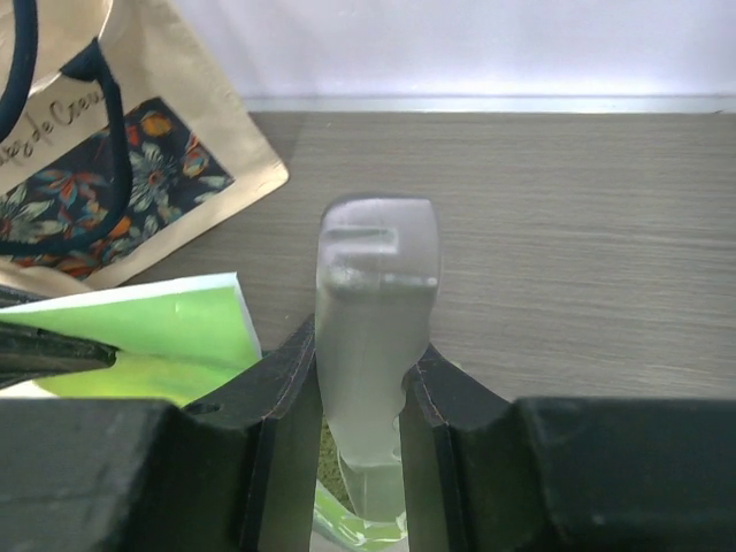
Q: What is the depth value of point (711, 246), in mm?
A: 395
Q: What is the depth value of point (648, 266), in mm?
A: 401
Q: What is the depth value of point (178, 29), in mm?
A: 350
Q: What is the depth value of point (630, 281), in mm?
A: 399
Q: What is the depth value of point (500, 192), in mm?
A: 462
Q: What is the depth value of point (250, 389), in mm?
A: 86
